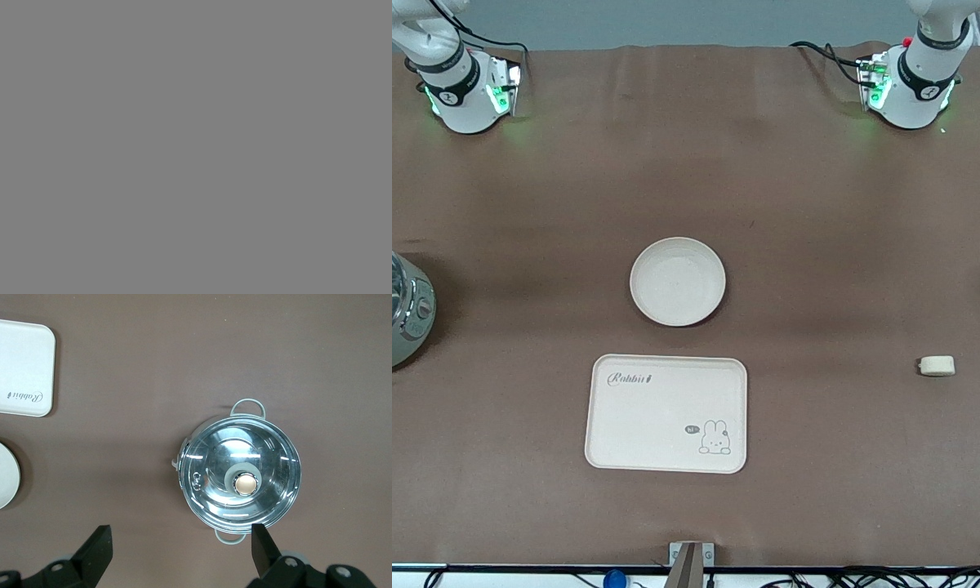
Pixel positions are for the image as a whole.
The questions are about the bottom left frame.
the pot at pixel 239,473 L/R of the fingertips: Right
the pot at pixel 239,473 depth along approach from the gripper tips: 10.7in
